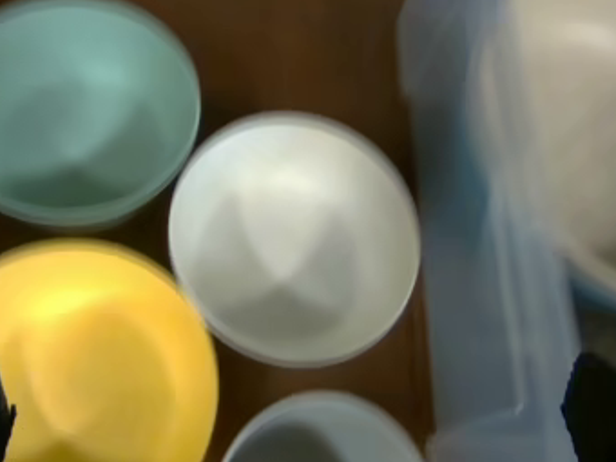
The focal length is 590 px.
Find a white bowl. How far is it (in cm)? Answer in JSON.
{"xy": [294, 232], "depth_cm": 32.4}
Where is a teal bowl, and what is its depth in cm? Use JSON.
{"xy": [67, 82], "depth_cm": 33.3}
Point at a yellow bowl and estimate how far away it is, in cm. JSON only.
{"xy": [71, 308], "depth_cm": 27.7}
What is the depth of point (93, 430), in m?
0.262
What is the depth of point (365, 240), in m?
0.326
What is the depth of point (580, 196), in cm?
34.9
